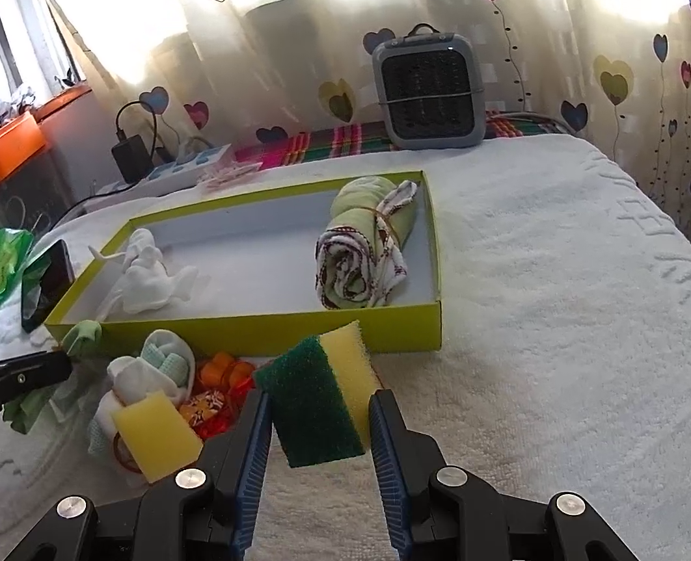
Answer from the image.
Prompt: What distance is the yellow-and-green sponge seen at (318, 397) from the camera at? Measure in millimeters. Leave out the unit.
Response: 107

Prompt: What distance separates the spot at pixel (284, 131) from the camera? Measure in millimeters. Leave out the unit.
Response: 581

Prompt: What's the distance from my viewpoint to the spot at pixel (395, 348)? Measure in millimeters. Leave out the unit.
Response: 204

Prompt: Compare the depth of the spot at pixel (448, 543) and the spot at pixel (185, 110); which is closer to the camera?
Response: spot at pixel (448, 543)

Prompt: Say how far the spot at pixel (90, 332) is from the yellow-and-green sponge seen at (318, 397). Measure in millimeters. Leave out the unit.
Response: 163

